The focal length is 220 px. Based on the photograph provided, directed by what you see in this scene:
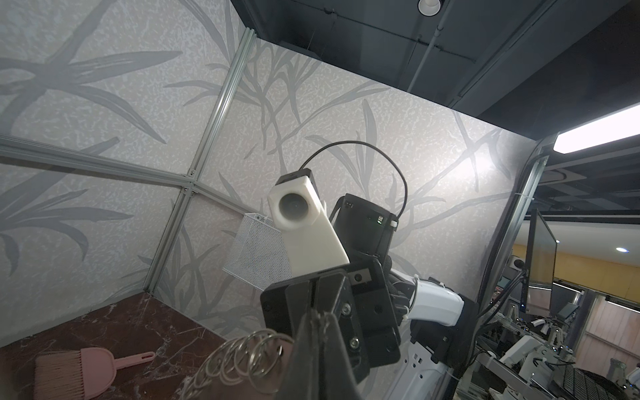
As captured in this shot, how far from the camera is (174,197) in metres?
0.802

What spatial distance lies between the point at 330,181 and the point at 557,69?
287.2 centimetres

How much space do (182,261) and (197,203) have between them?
207mm

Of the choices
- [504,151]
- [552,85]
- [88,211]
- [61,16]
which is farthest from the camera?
[552,85]

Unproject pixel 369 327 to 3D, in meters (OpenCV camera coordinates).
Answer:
(0.039, 0.092, 0.172)

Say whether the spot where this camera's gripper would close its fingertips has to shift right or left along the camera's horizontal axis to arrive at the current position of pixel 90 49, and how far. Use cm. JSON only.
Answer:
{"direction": "left", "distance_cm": 45.7}

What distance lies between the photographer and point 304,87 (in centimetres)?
81.6

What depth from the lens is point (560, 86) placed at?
90.23 inches

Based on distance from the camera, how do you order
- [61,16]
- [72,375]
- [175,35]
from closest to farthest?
[61,16] → [72,375] → [175,35]

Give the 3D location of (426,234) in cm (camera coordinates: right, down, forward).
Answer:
(35.3, 10.8, 73.6)

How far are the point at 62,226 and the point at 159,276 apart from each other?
38.2 centimetres

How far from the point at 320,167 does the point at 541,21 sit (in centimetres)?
253.4

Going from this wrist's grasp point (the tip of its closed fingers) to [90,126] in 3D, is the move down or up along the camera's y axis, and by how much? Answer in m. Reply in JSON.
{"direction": "up", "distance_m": 0.201}

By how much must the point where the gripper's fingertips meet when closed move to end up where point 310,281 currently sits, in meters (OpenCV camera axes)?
(-0.006, 0.008, 0.075)

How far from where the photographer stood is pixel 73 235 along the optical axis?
54.3 centimetres

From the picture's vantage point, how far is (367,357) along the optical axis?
16.2cm

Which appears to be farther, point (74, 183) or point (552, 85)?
point (552, 85)

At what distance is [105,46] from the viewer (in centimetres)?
46.9

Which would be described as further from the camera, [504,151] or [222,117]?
[222,117]

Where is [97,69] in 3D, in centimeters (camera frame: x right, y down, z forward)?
(-46.4, -25.5, 47.0)

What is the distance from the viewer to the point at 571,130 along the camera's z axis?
562mm

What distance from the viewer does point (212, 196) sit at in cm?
81.0

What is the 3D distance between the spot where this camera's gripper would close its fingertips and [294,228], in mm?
80

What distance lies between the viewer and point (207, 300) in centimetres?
81.5

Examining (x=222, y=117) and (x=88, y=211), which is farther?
(x=222, y=117)

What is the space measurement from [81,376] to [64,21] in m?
0.638

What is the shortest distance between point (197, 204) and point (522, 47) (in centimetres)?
305.2
